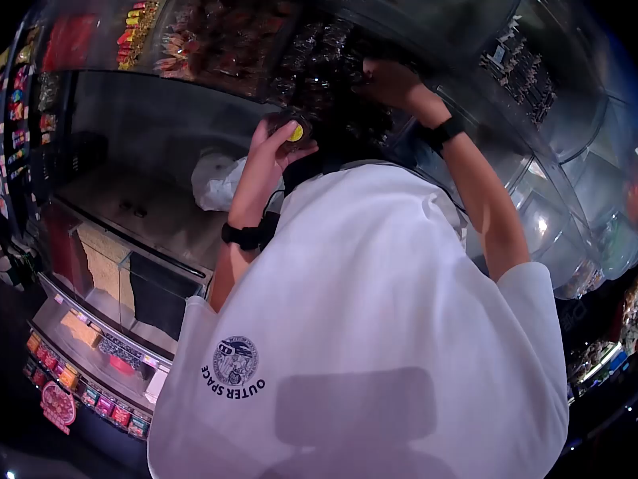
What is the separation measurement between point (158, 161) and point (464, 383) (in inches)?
65.72

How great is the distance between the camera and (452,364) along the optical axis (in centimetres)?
14.5

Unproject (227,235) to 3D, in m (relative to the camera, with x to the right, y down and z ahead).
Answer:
(-0.137, -0.007, 0.352)

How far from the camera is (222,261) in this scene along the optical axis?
0.354 m

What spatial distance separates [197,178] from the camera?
1.145 metres

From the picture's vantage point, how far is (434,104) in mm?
278

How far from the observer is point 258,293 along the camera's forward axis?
231mm

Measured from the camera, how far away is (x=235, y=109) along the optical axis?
1.230 meters

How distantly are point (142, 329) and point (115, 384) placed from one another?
38.1 cm

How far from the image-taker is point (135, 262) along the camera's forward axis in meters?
0.870

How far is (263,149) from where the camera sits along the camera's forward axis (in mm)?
317

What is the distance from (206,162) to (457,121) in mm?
1173

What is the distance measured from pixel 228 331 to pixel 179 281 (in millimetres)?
873

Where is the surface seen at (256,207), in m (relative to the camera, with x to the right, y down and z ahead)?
(-0.092, -0.048, 0.353)

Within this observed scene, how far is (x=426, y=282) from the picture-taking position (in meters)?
0.216

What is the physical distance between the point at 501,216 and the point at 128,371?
4.920ft

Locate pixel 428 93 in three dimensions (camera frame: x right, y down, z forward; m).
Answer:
(0.157, -0.212, 0.281)

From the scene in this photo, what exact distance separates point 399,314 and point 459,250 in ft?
0.563
